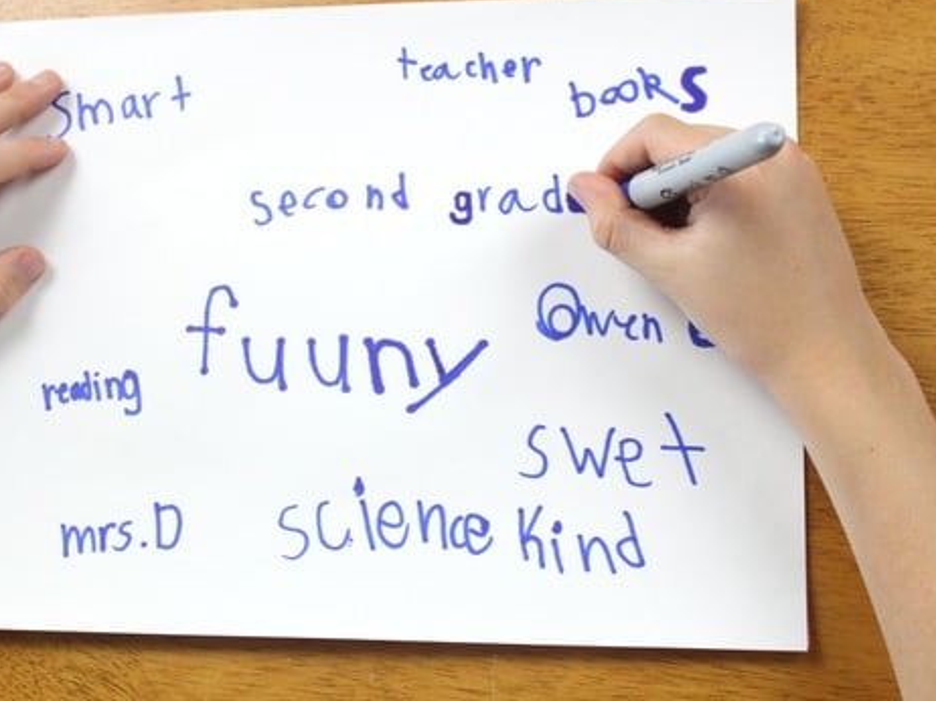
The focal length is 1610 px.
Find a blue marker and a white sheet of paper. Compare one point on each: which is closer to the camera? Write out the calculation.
Blue marker: at (704, 165), depth ≈ 48.2 cm
White sheet of paper: at (369, 337), depth ≈ 56.1 cm
Compare the depths: 48.2 < 56.1
Closer to the camera: blue marker
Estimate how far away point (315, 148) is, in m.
0.571
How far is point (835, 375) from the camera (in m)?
0.517
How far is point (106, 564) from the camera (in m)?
0.562
